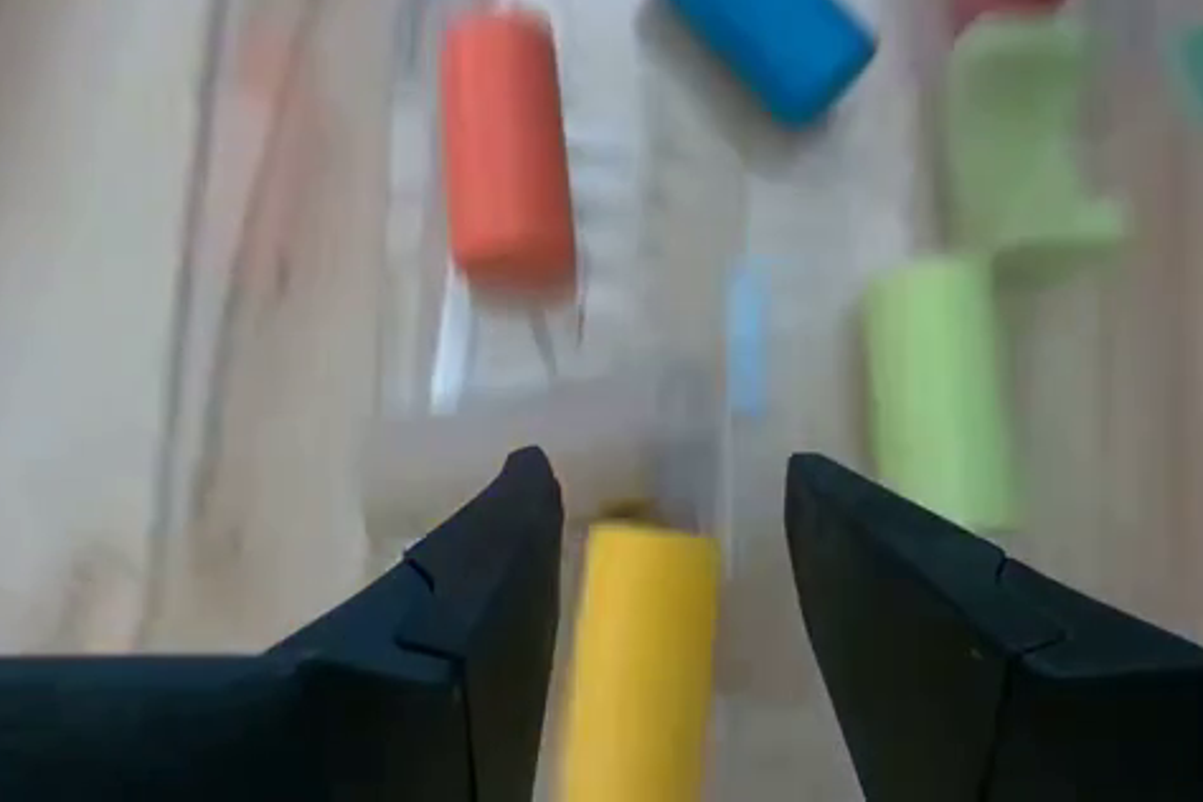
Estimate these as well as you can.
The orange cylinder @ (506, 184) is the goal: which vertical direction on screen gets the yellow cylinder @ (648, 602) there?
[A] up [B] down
A
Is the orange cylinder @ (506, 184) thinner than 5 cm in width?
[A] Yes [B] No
A
